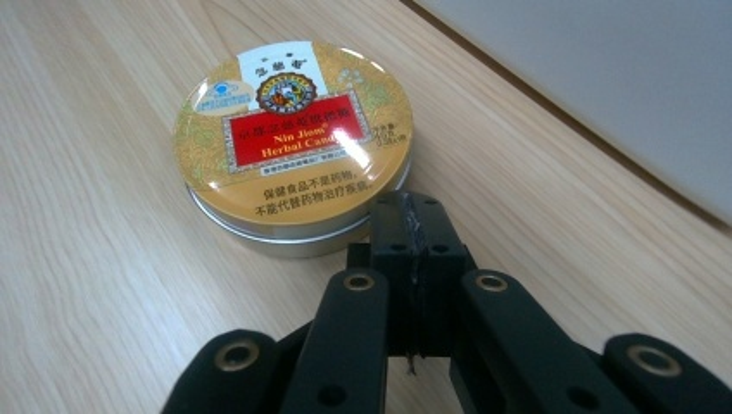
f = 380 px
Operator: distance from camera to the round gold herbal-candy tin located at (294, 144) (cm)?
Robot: I'd say 11.2 cm.
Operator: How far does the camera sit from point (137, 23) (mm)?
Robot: Point (137, 23) sits about 169 mm away.
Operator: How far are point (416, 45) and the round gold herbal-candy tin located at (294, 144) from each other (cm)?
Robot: 8.3 cm
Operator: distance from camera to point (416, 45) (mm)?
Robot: Maybe 161 mm.
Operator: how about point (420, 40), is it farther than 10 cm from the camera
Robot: yes
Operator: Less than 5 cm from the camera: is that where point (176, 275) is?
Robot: no
